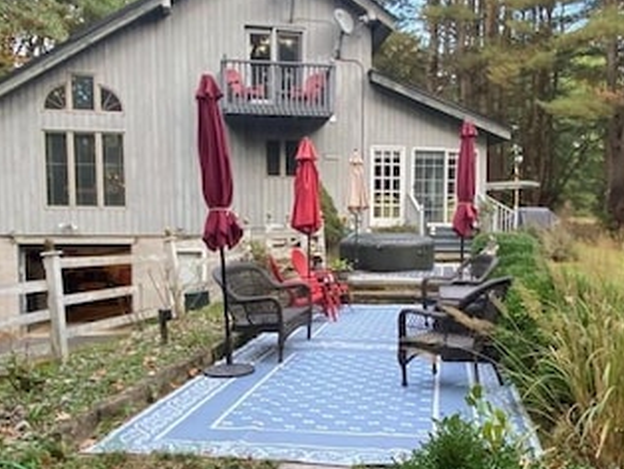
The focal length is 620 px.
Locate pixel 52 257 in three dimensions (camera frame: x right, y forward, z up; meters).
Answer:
(-2.47, 6.15, -0.24)

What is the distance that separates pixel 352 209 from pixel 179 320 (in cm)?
565

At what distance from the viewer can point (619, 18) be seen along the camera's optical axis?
51.2 ft

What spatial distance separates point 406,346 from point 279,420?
1.30 m

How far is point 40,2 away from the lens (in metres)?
17.5

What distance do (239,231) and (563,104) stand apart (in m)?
14.0

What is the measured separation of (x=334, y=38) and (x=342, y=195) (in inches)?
149

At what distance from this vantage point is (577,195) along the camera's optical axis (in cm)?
2543

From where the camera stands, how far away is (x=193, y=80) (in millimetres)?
14917

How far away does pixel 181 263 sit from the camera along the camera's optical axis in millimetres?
9211

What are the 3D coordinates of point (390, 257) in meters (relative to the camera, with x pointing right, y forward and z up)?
(1.40, 10.92, -0.42)

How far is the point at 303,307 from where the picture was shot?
698 cm

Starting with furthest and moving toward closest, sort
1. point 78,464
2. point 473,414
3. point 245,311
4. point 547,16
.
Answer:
point 547,16, point 245,311, point 473,414, point 78,464

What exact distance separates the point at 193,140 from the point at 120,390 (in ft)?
34.9

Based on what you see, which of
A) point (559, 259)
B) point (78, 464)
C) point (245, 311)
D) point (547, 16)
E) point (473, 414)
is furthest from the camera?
point (547, 16)

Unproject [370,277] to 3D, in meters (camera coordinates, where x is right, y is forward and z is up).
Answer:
(1.00, 10.46, -0.74)

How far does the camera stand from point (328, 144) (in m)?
15.4

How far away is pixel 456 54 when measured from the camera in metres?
21.5

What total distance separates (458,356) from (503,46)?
1767 centimetres

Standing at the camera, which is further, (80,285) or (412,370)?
(80,285)

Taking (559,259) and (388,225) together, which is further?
(388,225)

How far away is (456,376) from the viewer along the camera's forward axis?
5.39 meters

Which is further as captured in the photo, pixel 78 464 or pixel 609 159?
pixel 609 159
